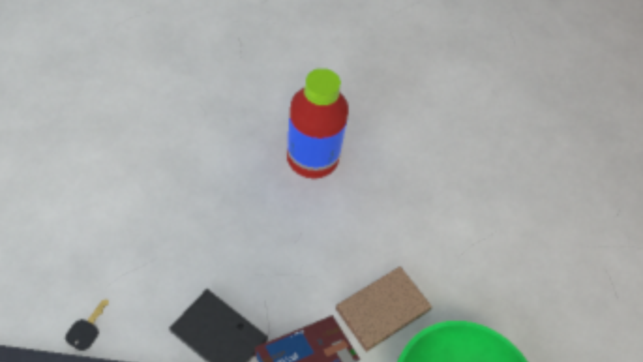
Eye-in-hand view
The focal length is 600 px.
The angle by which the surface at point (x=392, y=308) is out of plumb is 90 degrees.
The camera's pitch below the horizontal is 56 degrees.
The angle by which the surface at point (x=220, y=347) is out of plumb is 90 degrees.
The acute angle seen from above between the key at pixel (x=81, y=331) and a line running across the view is 64 degrees.
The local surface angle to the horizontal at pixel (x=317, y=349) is 18 degrees.
